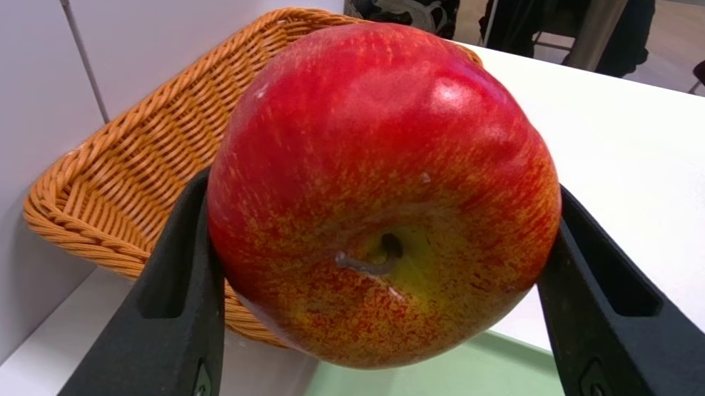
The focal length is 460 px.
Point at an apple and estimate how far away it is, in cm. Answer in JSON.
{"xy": [384, 188], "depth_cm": 8.0}
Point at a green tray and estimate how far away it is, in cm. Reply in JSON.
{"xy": [479, 392], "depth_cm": 25.9}
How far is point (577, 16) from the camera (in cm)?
109.8
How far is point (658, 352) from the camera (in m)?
0.072
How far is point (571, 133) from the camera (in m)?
0.444
